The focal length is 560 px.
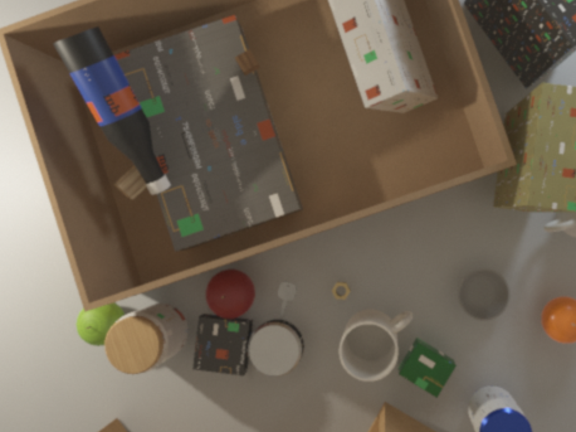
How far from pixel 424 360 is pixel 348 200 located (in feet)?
0.895

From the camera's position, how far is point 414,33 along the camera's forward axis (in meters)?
0.847

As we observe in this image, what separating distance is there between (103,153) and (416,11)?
1.833ft

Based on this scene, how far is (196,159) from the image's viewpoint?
2.860 feet

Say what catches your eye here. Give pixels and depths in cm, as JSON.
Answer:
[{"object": "bottle", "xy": [112, 102], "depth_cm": 76.9}, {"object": "box", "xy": [374, 25], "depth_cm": 72.5}]

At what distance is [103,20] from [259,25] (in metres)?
0.232

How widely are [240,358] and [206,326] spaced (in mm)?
73

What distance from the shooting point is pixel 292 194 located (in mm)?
853

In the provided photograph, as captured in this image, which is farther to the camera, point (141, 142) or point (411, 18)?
point (411, 18)

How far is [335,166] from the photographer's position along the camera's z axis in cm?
89.8

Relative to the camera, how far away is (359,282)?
89.5 cm

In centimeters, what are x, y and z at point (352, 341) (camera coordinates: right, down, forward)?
(10.4, 20.0, 89.4)

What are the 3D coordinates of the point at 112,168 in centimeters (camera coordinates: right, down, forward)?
(-28.4, -7.9, 96.2)

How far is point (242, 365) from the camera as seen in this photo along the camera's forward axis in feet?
2.962

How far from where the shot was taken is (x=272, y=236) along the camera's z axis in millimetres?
917

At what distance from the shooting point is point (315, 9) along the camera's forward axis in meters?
0.903

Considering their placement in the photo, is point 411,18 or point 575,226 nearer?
point 575,226
